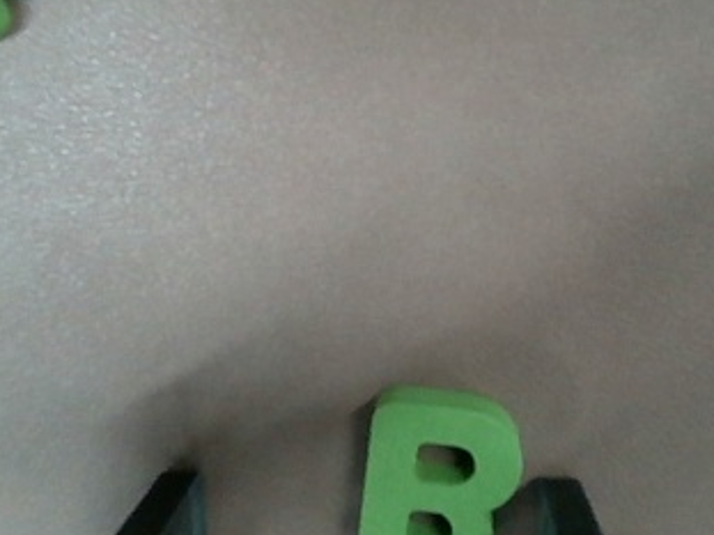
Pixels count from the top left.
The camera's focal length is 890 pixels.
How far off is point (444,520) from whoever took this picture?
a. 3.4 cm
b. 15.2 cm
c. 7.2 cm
b

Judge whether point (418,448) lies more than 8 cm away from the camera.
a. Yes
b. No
a

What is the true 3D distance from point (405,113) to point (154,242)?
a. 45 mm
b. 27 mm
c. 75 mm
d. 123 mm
a

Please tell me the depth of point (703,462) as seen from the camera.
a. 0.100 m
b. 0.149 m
b

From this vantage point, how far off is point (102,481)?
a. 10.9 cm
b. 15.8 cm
b

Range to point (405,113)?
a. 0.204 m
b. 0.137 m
b

